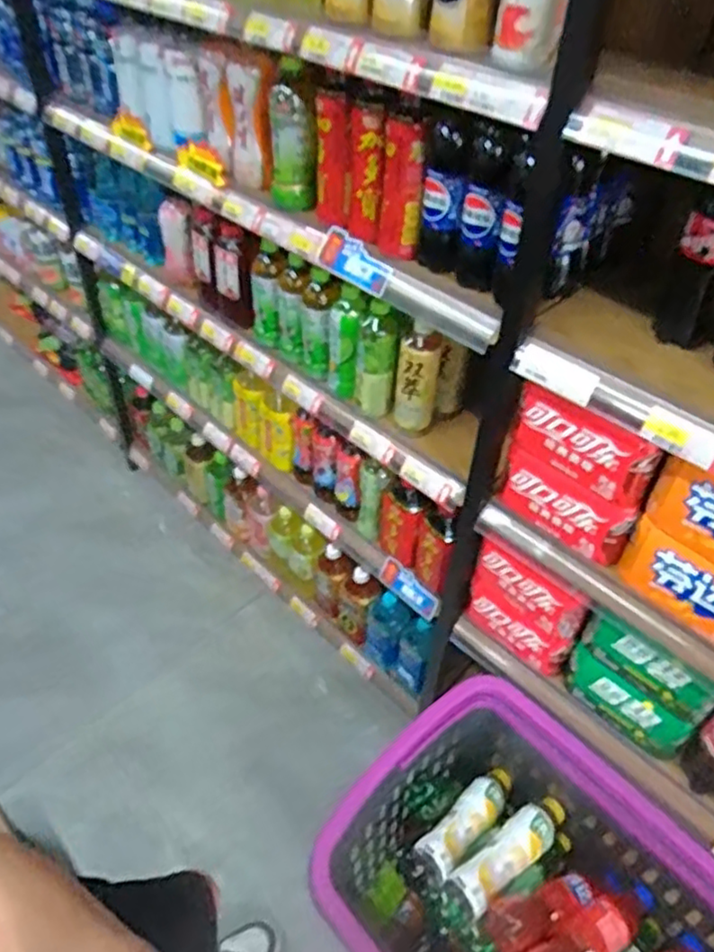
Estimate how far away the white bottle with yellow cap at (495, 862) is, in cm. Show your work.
Opposite edges: (441, 918), (559, 804)
True size ≈ 25.8 cm
Size in the image = sqrt((559 - 441)^2 + (918 - 804)^2) = 164 px
Focal length ≈ 650 px
Distance = focal length * true size / size in the image = 650 * 25.8 / 164 = 102.3 cm
